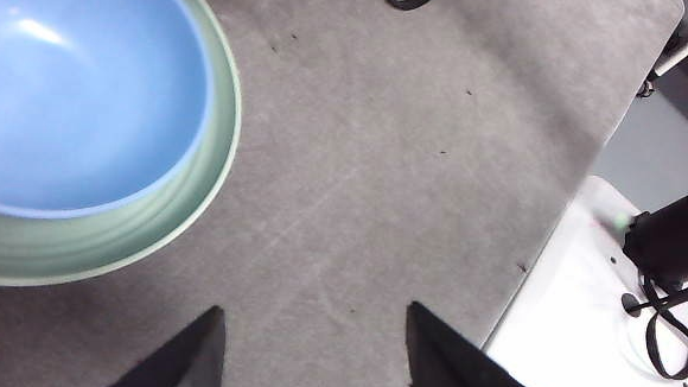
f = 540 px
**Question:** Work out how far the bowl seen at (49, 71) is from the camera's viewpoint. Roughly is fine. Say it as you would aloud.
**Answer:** Eleven inches.

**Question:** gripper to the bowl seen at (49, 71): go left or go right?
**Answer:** Left.

